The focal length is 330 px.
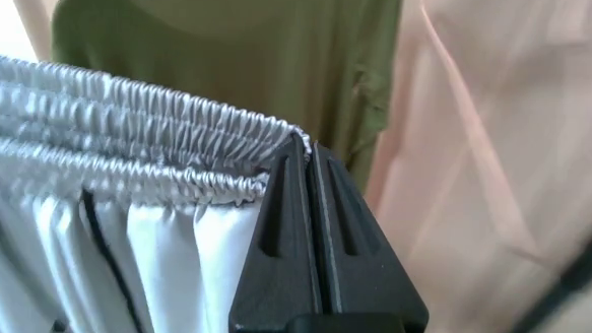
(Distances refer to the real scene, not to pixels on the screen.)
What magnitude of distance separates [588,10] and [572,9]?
15mm

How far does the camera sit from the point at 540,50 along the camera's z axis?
436 mm

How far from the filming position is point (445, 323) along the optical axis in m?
0.836

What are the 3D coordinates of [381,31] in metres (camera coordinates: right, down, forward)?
(0.129, -0.206, 0.513)

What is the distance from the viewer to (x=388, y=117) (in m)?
0.586

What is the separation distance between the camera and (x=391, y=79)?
0.545m

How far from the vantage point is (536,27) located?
42.4 centimetres

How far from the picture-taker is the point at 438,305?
810 mm

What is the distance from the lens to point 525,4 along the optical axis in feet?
1.360

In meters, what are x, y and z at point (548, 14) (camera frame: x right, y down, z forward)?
(0.303, -0.182, 0.411)

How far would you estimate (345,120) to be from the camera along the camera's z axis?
62.8 cm

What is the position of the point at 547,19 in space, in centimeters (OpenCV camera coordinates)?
(30.4, -17.8, 41.4)

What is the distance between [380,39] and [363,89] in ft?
0.292

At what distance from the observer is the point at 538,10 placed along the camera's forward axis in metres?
0.412
